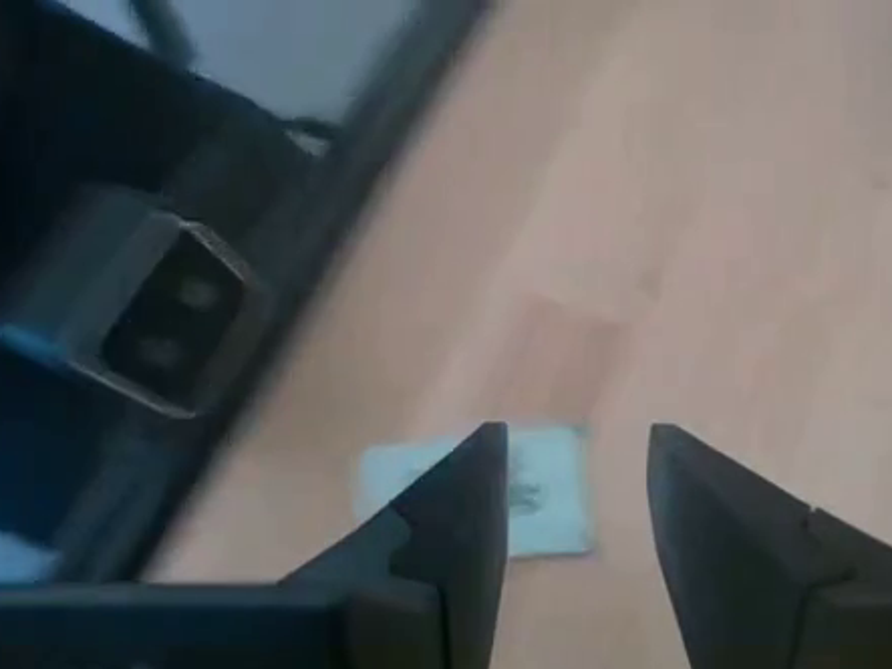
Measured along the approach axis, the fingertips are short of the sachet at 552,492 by 2.1 inches.
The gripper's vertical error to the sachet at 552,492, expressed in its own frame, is 1.5 inches down.
